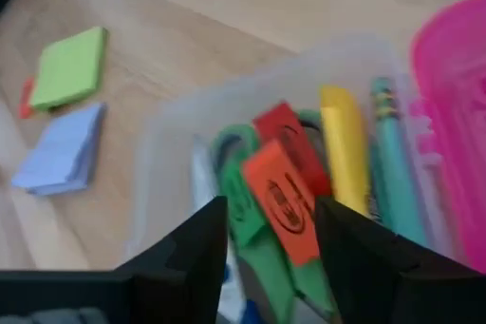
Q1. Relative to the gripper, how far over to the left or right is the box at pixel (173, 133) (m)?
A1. Left: 0.057m

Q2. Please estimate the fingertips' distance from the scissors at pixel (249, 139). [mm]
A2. 59mm

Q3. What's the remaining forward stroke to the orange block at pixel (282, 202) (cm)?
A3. 1.8cm

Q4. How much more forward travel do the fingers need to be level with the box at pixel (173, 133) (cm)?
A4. 10.8cm

